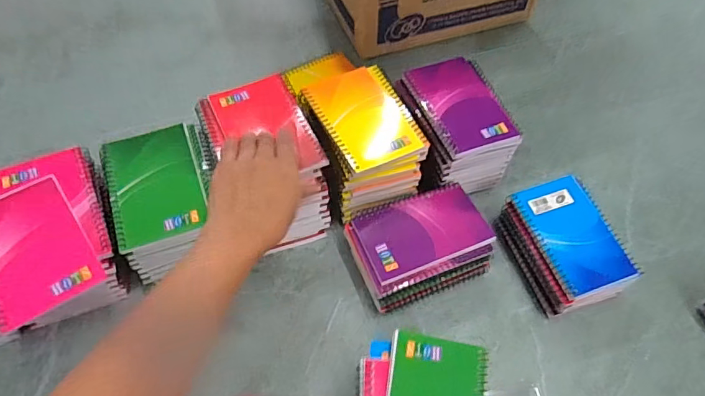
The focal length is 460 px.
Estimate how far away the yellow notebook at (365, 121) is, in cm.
49.3
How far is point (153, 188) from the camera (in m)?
0.445
